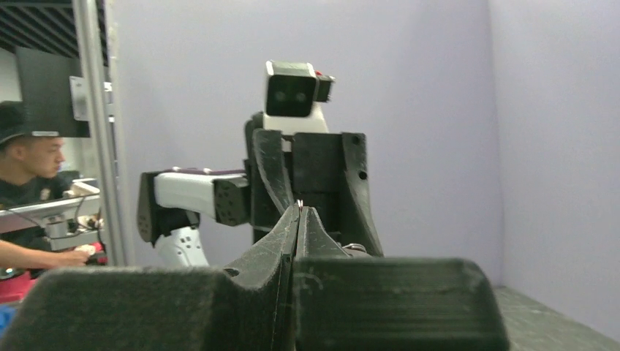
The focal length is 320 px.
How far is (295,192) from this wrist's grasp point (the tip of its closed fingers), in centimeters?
11.0

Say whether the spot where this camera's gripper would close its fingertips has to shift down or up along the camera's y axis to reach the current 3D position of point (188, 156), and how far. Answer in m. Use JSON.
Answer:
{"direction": "up", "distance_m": 0.062}

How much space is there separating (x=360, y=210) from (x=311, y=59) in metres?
0.683

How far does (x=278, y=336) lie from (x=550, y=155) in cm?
88.8

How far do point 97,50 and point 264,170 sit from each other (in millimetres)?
706

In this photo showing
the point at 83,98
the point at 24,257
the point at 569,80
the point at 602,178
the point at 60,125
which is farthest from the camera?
the point at 24,257

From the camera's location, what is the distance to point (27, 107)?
767 millimetres

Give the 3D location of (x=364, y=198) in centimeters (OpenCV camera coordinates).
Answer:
(3.6, 1.8, 23.6)

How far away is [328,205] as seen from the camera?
26.5cm

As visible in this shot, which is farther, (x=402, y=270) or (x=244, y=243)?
(x=244, y=243)

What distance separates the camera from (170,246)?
1.717 ft

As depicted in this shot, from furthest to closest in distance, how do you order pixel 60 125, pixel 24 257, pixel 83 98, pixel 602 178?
pixel 24 257, pixel 83 98, pixel 60 125, pixel 602 178

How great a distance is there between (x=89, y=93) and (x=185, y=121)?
207mm

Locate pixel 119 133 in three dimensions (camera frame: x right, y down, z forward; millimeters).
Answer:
(-486, -101, 780)

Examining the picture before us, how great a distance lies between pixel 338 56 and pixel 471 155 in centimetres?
46.0

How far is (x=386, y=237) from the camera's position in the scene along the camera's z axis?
34.08 inches

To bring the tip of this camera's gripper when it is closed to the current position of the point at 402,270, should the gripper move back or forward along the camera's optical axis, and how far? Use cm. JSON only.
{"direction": "back", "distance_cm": 11.6}

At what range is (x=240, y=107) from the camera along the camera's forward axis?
80.9cm

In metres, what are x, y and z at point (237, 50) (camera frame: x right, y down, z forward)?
(-0.198, -0.315, 0.804)

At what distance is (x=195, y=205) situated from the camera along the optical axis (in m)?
0.453

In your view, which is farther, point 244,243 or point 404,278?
point 244,243

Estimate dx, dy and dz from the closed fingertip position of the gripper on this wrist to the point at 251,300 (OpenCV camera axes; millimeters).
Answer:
(-4, 0, -103)

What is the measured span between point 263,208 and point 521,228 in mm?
857

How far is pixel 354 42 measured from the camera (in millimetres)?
833

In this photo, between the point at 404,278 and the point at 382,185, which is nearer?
the point at 404,278

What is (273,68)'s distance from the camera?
0.827 feet

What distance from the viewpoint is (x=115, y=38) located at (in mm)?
771
